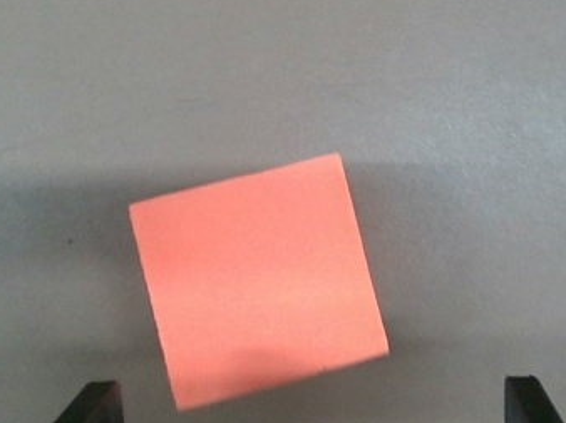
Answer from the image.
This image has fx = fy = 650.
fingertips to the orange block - 27mm
